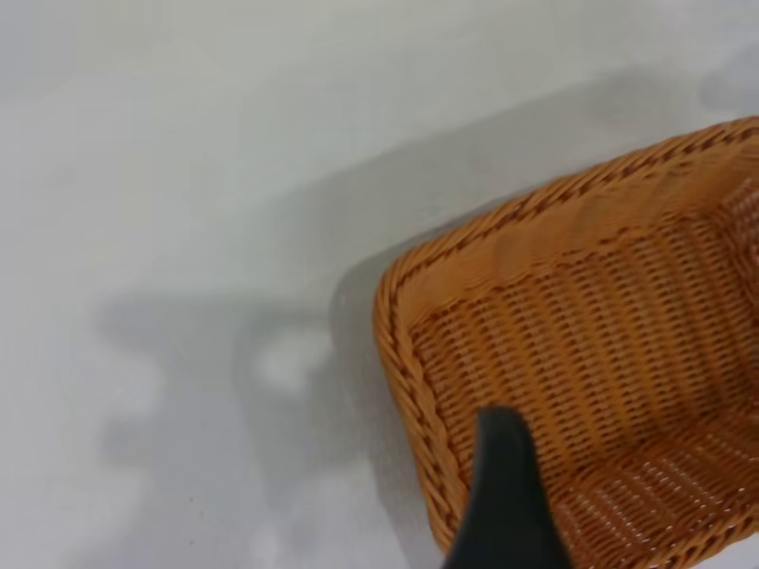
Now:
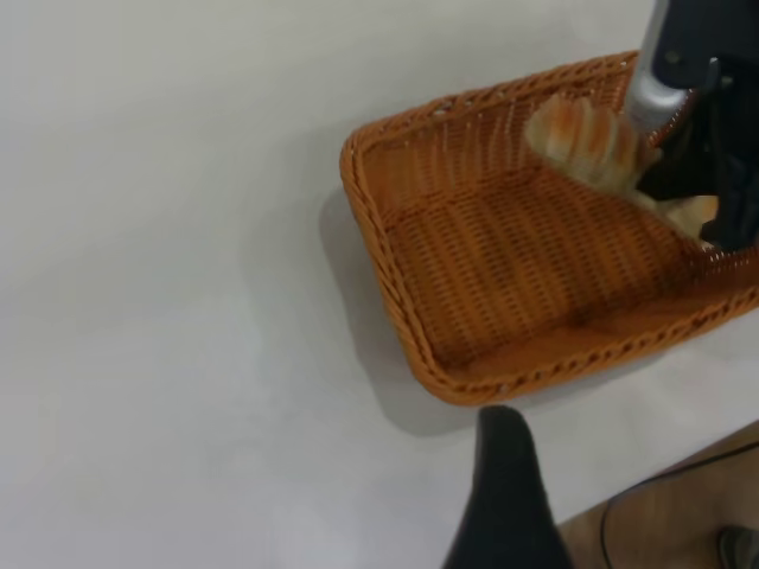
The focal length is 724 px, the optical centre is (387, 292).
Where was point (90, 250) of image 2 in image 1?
[28, 389]
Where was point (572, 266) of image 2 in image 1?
[643, 372]
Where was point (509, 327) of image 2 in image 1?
[563, 460]
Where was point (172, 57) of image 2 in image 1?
[123, 71]
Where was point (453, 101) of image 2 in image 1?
[526, 203]
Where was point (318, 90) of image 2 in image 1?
[328, 120]
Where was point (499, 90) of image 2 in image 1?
[588, 180]
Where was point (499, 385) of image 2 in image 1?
out of view
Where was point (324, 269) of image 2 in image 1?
[338, 396]
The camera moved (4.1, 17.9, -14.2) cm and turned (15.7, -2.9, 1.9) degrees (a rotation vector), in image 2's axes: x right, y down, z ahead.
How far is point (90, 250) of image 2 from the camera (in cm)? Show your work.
Same point in image 1: (28, 389)
Lens distortion: small
Without the rotation = (28, 389) rotated by (-15.7, 2.9, -1.9) degrees = (53, 611)
Parallax in y = 611 − 250 = 361 px
Pixels from centre = 611 − 292 = 319 px
Depth = (focal length × move down − pixels from centre × move ahead) / parallax = (724 × 17.9 − 319 × (-14.2)) / 361 = (12959.6 − (-4529.8)) / 361 = 17489.4 / 361 = 48.4 cm
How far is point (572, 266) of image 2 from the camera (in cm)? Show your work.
Same point in image 1: (643, 372)
Lens distortion: small
Without the rotation = (643, 372) rotated by (-15.7, 2.9, -1.9) degrees = (711, 578)
Parallax in y = 578 − 266 = 312 px
Pixels from centre = 578 − 292 = 286 px
Depth = (focal length × move down − pixels from centre × move ahead) / parallax = (724 × 17.9 − 286 × (-14.2)) / 312 = (12959.6 − (-4061.2)) / 312 = 17020.8 / 312 = 54.6 cm
